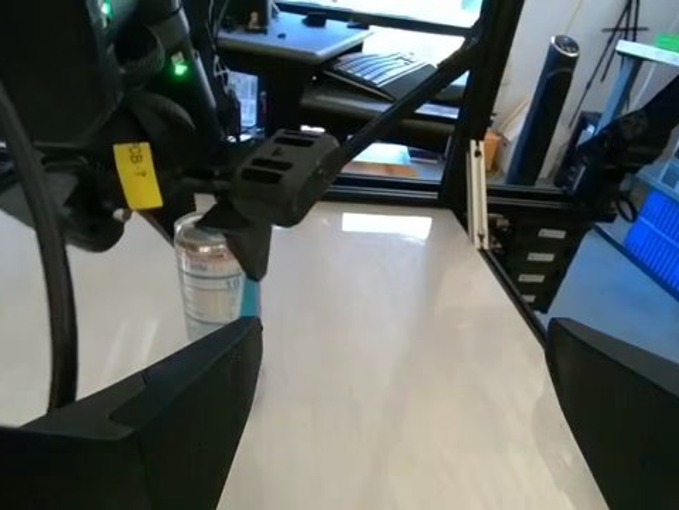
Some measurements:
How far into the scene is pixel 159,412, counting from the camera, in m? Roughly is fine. Somewhere near 0.07 m.
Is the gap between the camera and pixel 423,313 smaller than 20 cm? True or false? False
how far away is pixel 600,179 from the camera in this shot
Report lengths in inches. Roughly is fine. It's roughly 28 in from the lens.
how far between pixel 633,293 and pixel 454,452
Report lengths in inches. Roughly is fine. approx 91 in
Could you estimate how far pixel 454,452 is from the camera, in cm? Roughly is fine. The camera is 34 cm from pixel 454,452.
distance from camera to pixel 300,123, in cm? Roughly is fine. Roughly 95 cm.
